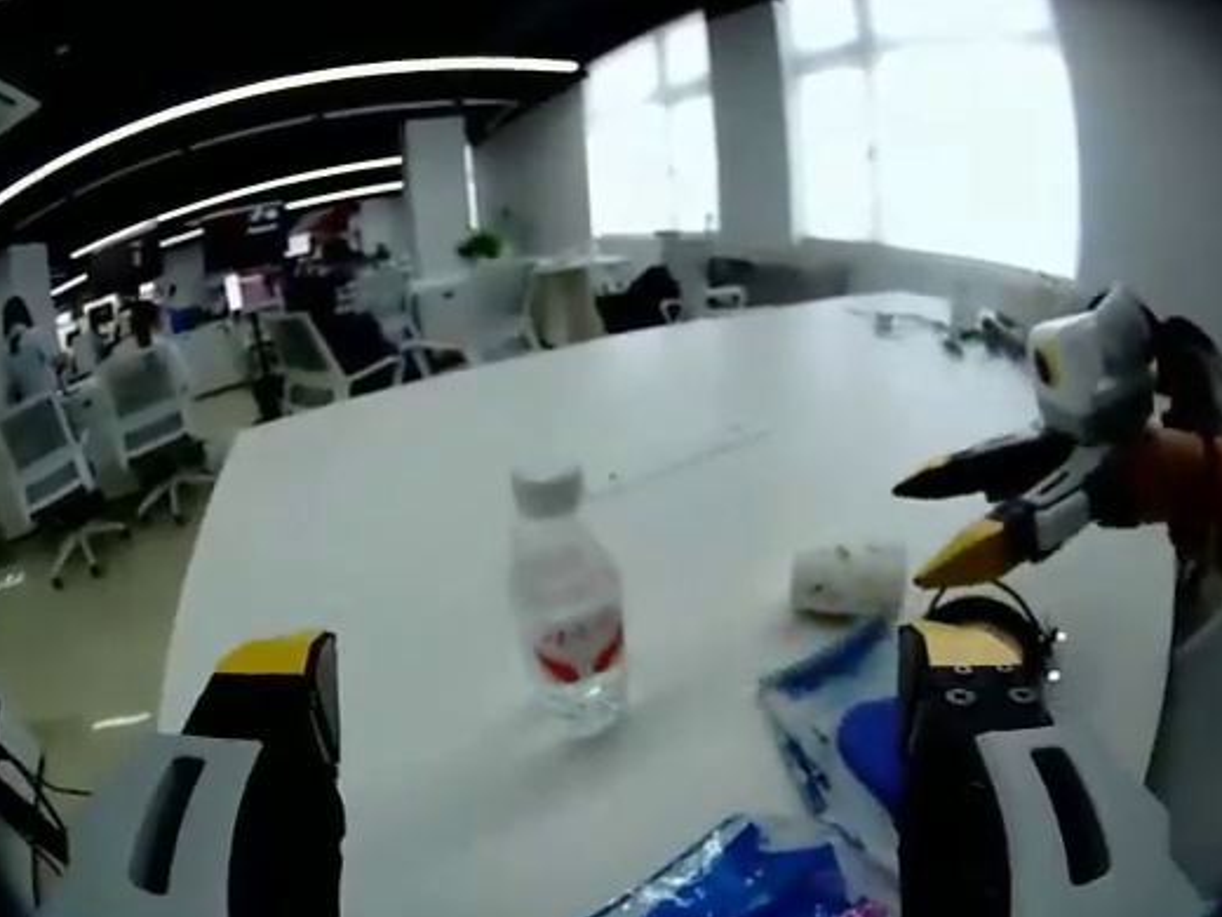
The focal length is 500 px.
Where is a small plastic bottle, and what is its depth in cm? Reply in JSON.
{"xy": [565, 574], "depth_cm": 21.3}
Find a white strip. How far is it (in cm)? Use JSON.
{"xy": [377, 69], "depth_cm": 282.2}
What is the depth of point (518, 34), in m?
3.201
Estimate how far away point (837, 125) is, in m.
2.151
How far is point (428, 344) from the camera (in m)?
2.213
